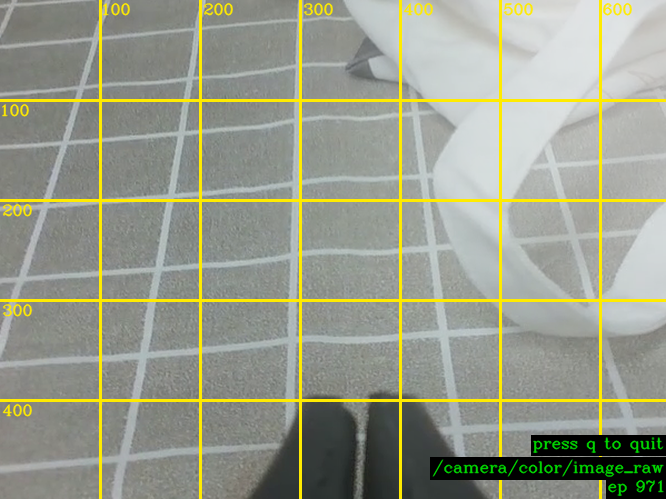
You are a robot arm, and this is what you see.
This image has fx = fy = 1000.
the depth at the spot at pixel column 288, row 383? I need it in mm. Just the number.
307
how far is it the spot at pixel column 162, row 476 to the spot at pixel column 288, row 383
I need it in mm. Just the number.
47
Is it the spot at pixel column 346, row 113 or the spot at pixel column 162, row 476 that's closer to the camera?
spot at pixel column 162, row 476
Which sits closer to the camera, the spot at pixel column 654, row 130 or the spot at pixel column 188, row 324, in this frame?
spot at pixel column 188, row 324
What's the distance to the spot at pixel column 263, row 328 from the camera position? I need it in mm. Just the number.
324
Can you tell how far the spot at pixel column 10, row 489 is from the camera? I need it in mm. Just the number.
288
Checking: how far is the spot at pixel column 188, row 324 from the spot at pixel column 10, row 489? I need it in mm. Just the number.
74
